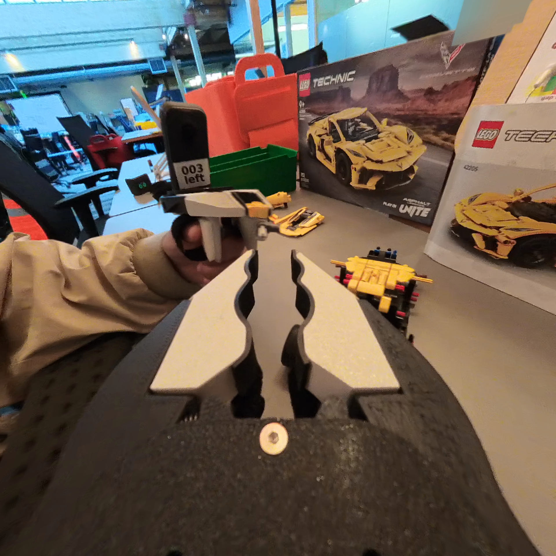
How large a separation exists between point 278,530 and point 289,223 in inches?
19.59

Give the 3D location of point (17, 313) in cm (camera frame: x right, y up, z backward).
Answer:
(-30.4, -4.2, -27.2)

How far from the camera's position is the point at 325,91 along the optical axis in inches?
19.54

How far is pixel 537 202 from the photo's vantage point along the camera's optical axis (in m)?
0.241

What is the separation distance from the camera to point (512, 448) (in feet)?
0.571

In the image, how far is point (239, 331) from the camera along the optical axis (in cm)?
8.0

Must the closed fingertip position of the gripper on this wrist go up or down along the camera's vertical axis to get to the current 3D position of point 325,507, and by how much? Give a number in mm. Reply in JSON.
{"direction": "down", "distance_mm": 55}

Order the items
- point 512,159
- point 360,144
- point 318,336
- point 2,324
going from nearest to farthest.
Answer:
point 318,336 < point 512,159 < point 2,324 < point 360,144

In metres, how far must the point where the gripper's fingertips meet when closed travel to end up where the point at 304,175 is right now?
0.574

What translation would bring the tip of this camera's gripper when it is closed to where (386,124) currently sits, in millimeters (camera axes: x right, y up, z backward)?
(196, 261, -266)

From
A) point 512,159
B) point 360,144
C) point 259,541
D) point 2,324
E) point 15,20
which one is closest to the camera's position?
point 259,541

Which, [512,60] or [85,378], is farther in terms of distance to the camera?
[512,60]

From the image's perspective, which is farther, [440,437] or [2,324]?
[2,324]

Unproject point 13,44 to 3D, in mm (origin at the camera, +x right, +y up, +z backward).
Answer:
(-4622, 4081, -4071)

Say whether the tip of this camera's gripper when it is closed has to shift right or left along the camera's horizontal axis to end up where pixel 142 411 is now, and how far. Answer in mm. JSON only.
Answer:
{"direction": "left", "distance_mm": 33}

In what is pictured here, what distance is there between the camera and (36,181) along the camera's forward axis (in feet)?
3.639

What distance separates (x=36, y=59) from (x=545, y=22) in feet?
23.916

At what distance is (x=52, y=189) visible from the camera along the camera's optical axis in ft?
3.862

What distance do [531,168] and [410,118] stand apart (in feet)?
0.709

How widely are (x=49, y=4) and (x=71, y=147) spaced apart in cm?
233.2

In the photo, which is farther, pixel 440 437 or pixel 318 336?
pixel 318 336

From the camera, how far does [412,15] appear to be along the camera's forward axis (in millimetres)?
3273

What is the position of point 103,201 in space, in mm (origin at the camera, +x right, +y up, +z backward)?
(-2472, 1083, -3300)

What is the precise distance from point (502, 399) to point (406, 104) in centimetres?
42.8

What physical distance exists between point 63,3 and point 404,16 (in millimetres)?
5756

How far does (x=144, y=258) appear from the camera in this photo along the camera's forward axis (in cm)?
28.8

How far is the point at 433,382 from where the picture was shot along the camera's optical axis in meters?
0.064
